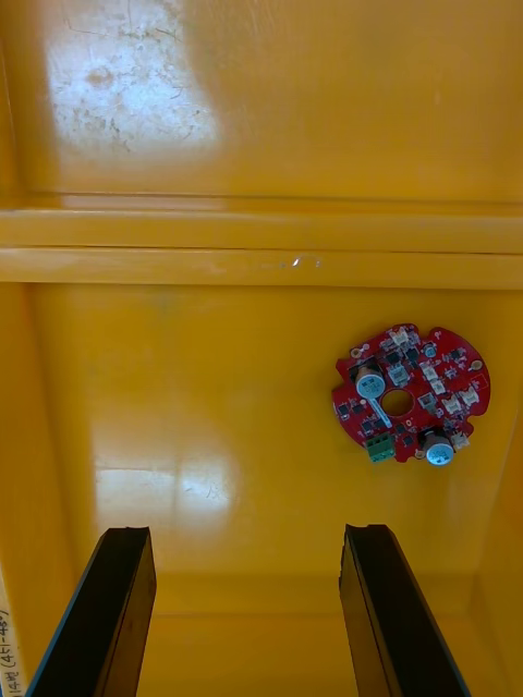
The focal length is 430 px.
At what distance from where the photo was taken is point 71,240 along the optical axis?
0.175 meters

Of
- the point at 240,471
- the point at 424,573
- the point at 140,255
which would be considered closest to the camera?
the point at 140,255

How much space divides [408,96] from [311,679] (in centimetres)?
37.1

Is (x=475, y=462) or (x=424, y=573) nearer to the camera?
(x=475, y=462)

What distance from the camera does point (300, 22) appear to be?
20.6cm

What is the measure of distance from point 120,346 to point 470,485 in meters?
0.250

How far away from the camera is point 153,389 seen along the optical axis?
267mm

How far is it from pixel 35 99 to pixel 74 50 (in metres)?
0.032

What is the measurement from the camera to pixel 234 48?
0.209 metres

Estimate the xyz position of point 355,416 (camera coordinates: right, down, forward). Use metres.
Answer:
(0.066, 0.049, 0.269)

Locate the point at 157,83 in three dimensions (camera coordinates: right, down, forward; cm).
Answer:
(-4.7, -12.8, 21.4)

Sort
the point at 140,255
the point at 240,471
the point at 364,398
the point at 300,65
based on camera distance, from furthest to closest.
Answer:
the point at 240,471
the point at 364,398
the point at 300,65
the point at 140,255

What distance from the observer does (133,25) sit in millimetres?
206

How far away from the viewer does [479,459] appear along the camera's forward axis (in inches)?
11.18

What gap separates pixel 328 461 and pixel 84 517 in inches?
6.90

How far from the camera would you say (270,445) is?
0.281 m

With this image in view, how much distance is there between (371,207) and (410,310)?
68mm

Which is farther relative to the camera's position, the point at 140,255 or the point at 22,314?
the point at 22,314

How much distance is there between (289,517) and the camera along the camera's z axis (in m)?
0.300

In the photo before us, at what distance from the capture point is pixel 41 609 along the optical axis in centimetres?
27.7

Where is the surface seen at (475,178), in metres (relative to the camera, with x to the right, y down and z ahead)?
(0.121, -0.086, 0.229)

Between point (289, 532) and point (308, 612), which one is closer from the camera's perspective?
point (289, 532)

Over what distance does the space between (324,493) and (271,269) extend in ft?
0.596
